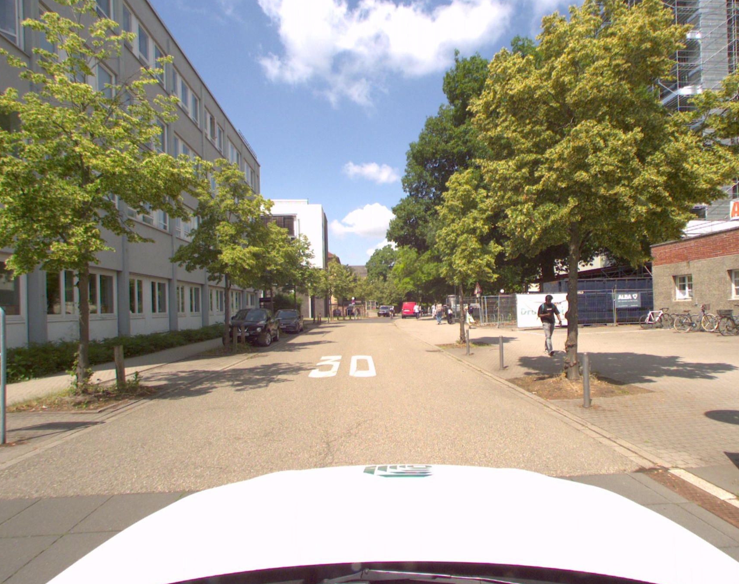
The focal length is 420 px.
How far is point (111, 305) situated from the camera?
17262mm

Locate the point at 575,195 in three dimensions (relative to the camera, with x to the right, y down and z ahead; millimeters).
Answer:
(3287, -1505, 6557)

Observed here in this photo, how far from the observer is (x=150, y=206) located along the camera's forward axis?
8774 mm

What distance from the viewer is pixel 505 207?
7085 mm

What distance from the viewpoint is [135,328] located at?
18906 millimetres

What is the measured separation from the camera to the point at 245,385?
8511 millimetres

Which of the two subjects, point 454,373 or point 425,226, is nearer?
point 454,373

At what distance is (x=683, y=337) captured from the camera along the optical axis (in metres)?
14.4

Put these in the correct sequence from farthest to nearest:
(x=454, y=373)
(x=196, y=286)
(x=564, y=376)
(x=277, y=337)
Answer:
1. (x=196, y=286)
2. (x=277, y=337)
3. (x=454, y=373)
4. (x=564, y=376)

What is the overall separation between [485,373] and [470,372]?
391 mm

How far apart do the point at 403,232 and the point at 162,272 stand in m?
18.8

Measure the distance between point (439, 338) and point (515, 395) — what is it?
39.6 ft

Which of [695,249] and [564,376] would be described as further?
[695,249]

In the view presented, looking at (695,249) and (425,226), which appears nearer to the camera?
(695,249)

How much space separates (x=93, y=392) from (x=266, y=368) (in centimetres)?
423

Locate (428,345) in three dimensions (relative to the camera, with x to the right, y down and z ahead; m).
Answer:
(2.34, 2.08, 16.21)

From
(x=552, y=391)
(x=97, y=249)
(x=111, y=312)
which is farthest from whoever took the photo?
(x=111, y=312)

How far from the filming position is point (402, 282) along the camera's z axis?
5698 centimetres

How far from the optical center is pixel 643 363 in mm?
9473

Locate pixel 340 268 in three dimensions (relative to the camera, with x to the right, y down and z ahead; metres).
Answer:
(-3.10, -2.55, 48.11)

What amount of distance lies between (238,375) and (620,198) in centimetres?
860

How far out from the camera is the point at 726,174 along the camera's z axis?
19.0ft

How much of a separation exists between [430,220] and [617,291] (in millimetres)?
14142
